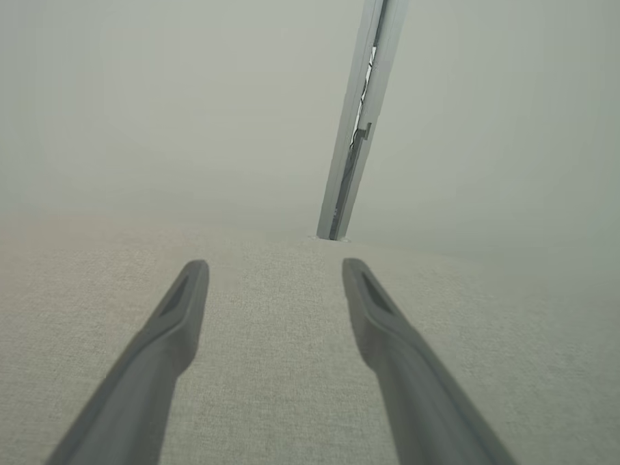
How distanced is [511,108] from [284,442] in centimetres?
71.9

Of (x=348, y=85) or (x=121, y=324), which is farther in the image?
(x=348, y=85)

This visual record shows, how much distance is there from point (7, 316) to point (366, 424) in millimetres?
282

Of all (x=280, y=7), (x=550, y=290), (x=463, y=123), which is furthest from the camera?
(x=463, y=123)

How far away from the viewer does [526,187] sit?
29.45 inches

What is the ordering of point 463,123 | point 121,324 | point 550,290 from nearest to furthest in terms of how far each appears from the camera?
point 121,324
point 550,290
point 463,123

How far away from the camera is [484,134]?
2.281 ft

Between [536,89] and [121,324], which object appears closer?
[121,324]

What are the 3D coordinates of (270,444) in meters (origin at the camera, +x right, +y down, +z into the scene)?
(-0.024, 0.125, 0.200)

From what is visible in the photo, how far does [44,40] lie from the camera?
545 millimetres

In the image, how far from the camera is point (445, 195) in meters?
0.752

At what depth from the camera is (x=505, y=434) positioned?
9.28 inches

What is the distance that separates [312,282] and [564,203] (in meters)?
0.692

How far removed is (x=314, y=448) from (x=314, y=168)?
0.568 meters

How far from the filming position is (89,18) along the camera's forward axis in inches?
21.23

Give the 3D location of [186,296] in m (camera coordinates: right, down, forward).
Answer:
(-0.031, 0.016, 0.084)

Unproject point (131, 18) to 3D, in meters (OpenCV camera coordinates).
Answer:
(-0.312, -0.375, 0.548)

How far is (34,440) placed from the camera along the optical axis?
0.172 m

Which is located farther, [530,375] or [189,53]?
[189,53]

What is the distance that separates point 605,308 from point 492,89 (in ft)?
1.394

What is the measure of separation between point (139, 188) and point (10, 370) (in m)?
0.549

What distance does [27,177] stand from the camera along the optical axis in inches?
25.91

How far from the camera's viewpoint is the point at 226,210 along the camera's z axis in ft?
2.409
